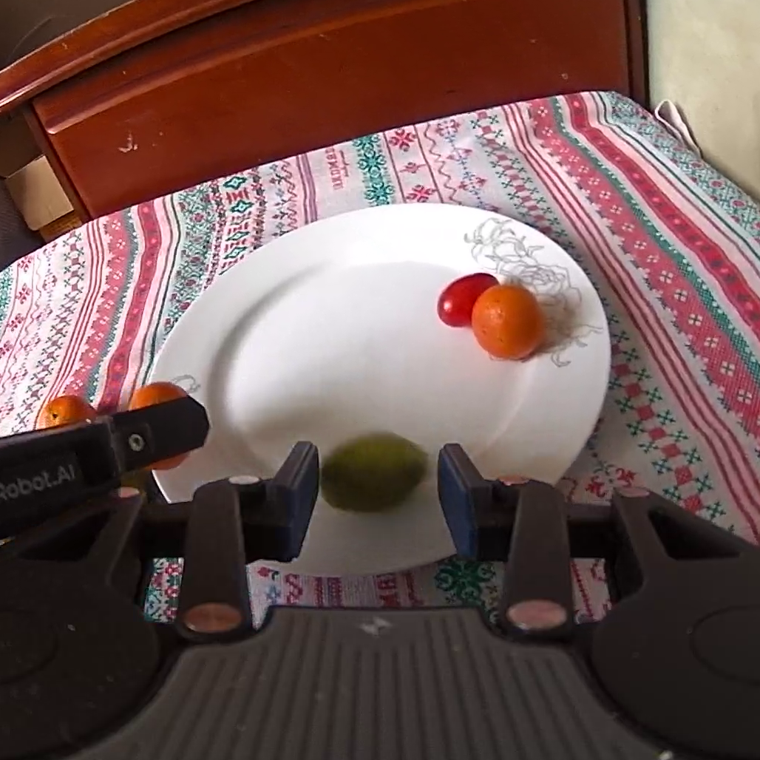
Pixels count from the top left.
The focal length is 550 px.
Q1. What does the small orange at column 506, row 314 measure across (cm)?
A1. 2.9 cm

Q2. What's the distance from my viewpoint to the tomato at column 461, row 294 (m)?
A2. 0.232 m

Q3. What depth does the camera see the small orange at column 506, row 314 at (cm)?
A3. 20.7 cm

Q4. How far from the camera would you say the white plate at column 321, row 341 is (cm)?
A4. 25.6 cm

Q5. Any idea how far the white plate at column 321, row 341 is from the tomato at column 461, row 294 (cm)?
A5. 6.9 cm

